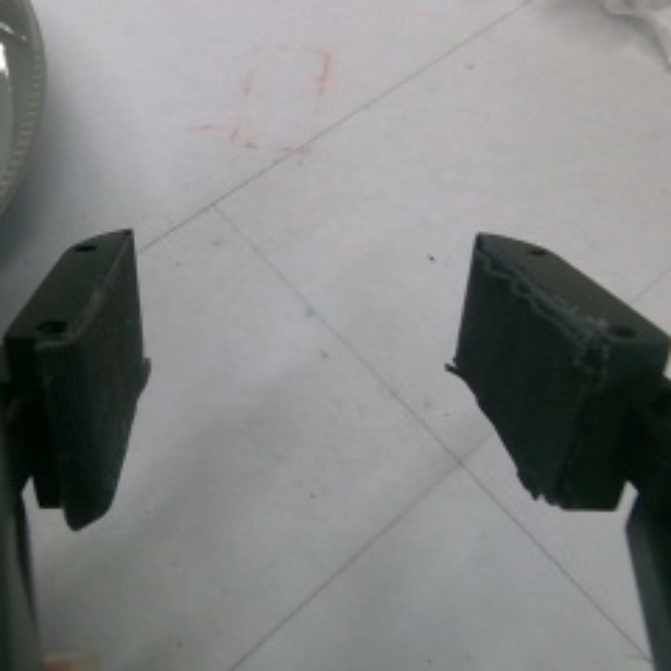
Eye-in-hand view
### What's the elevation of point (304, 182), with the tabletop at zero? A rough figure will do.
0.00 m.

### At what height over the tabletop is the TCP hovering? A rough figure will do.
0.04 m.

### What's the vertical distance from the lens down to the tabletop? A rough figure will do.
0.14 m.

